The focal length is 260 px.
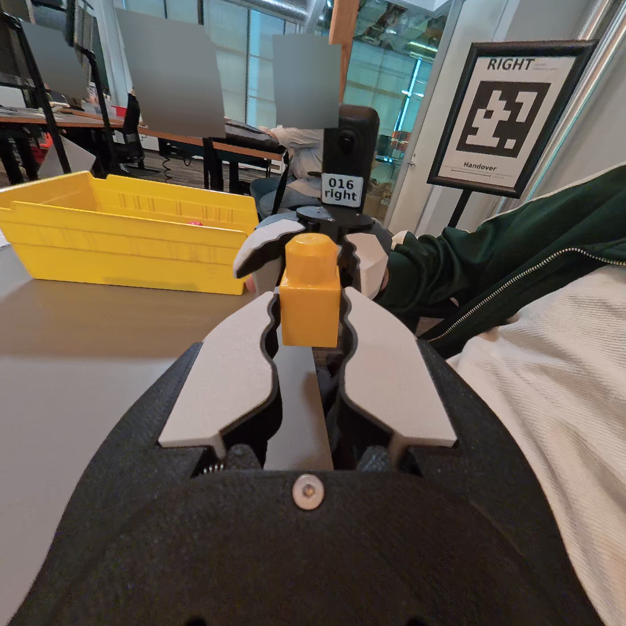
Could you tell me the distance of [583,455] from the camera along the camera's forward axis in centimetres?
17.0

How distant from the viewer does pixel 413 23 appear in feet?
12.00

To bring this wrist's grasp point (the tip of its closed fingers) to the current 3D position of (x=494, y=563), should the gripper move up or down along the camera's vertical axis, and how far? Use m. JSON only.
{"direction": "down", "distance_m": 0.049}

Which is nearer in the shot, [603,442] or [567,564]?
[567,564]

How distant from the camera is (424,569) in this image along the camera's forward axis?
4.1 cm

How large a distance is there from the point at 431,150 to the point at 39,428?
3.82 metres

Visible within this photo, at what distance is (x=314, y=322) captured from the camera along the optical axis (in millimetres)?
139

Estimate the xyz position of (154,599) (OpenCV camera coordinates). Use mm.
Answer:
(-23, 42, 38)

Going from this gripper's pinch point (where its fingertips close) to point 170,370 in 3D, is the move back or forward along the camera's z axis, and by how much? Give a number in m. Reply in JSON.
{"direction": "back", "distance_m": 0.062}

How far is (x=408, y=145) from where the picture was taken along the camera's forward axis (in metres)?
3.46

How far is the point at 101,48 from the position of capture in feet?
13.73

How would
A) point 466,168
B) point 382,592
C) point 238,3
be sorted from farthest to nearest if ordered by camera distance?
point 238,3 → point 466,168 → point 382,592

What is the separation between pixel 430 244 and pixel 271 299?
1.164 feet

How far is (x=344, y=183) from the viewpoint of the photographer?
247 mm

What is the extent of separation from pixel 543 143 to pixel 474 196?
2342mm

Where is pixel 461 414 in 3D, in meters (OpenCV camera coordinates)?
(0.039, 0.026, 0.068)

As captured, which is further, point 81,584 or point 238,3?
point 238,3

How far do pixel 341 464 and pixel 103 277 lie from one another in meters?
0.37

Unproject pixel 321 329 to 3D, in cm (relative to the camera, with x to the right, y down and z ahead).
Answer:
(0.4, 0.9, 14.1)

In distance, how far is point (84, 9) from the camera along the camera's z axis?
3.366 feet

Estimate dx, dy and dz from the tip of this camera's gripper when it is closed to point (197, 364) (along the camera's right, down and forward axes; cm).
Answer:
(-3.5, 2.6, -6.1)

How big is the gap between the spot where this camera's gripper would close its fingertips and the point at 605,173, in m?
0.36

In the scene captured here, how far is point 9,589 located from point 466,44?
4.09m

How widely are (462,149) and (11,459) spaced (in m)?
0.99

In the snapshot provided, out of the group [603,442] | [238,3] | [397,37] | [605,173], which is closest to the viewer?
[603,442]

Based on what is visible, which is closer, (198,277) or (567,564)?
(567,564)

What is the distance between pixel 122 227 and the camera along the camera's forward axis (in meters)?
0.31
